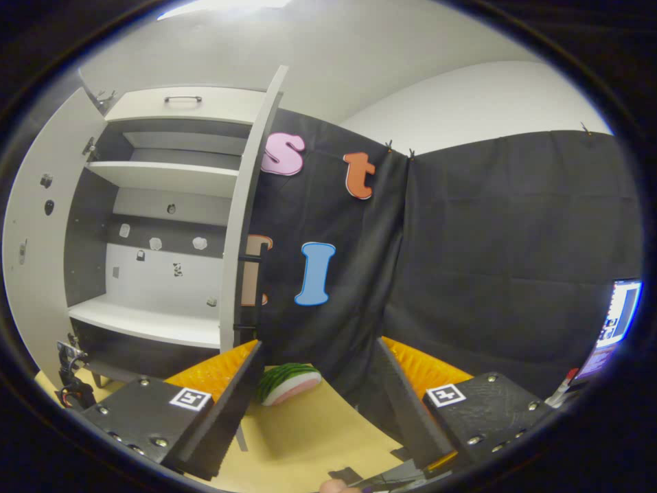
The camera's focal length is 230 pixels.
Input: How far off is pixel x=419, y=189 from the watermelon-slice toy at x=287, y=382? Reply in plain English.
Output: roughly 1170 mm
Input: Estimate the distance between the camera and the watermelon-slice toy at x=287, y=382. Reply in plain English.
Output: It's about 665 mm away.
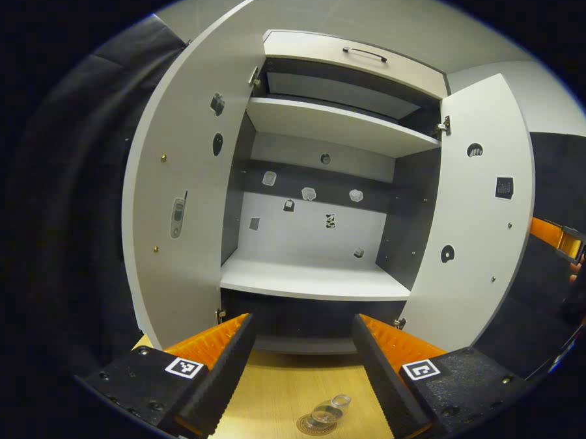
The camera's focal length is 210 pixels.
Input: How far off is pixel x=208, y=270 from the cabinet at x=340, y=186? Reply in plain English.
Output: roughly 490 mm
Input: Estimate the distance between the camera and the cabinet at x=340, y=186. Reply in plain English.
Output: It's about 646 mm away.
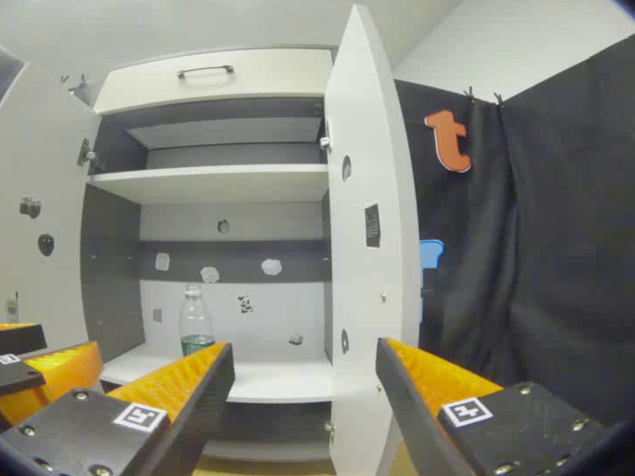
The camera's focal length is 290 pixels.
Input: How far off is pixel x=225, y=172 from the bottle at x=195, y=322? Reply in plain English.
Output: roughly 294 mm
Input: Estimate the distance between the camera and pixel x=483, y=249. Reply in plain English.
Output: It's about 867 mm away.
